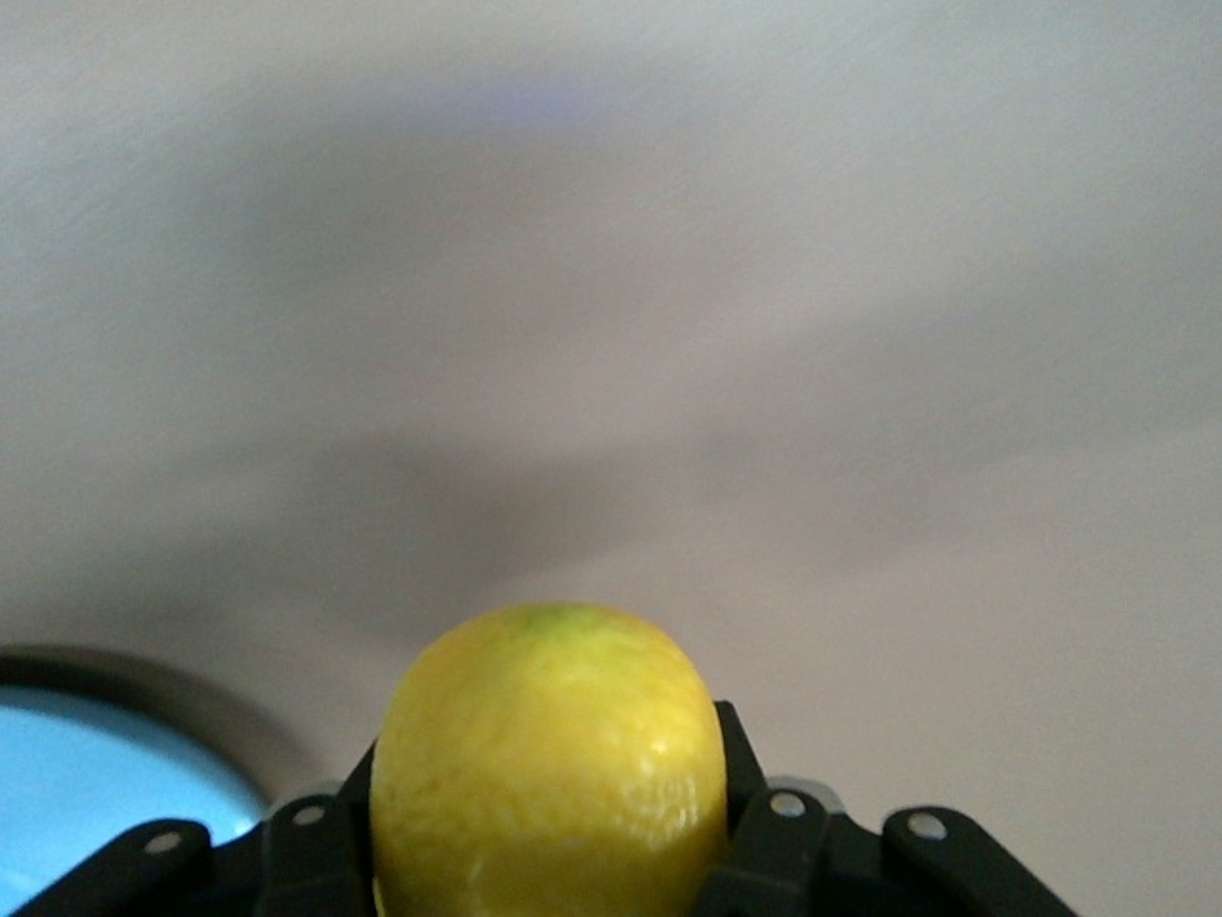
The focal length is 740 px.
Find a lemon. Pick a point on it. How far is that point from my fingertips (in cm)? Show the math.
Where the fingertips would meet: pixel (567, 730), depth ≈ 16.4 cm
Lemon: pixel (548, 782), depth ≈ 10.6 cm
Forward = object depth − fingertip depth = 10.6 − 16.4 = -5.8 cm
Right of the fingertips ≈ 0.1 cm
Down from the fingertips ≈ -1.4 cm
Distance = √(forward² + right² + down²) = √((-5.8)² + 0.1² + (-1.4)²) = 6.0 cm
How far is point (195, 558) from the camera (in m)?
0.266
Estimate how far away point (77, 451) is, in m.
0.245
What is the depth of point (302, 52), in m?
0.190
